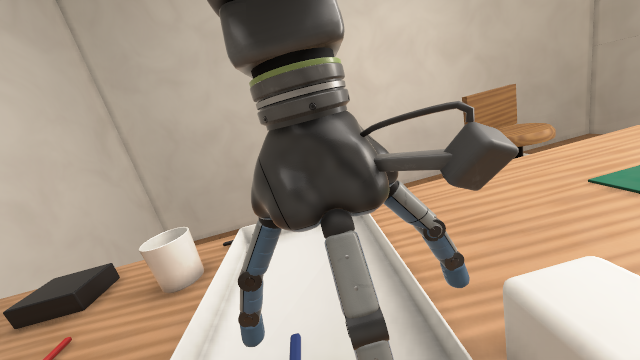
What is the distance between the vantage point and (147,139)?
8.141 feet

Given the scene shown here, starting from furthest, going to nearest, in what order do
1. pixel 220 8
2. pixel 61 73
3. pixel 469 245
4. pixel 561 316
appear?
pixel 61 73, pixel 469 245, pixel 561 316, pixel 220 8

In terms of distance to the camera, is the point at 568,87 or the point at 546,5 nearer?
the point at 546,5

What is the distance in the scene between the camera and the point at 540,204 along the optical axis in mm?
505

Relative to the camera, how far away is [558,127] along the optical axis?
9.320 ft

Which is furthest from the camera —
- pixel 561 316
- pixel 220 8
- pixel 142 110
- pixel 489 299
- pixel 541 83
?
pixel 541 83

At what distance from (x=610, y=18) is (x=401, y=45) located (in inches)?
81.71

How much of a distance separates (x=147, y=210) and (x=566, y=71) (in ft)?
15.480

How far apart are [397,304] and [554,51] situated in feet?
11.916

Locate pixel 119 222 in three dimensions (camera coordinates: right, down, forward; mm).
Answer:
(-1765, 374, 2172)

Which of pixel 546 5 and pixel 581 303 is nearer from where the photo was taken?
pixel 581 303

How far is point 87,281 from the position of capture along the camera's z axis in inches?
22.86

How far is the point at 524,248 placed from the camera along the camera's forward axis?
0.400 meters

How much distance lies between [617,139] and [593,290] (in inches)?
34.41

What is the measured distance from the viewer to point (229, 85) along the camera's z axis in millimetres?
2424

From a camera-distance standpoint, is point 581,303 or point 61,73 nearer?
point 581,303

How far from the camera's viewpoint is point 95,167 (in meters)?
2.080

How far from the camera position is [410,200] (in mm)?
175

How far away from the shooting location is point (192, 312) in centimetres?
45.6

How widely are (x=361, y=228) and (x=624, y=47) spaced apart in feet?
12.035

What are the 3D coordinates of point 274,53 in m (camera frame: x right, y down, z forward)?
(-0.023, -0.065, 0.126)

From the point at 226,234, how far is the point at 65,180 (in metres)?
1.383

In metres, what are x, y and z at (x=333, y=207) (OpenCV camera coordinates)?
(0.007, 0.015, 0.135)
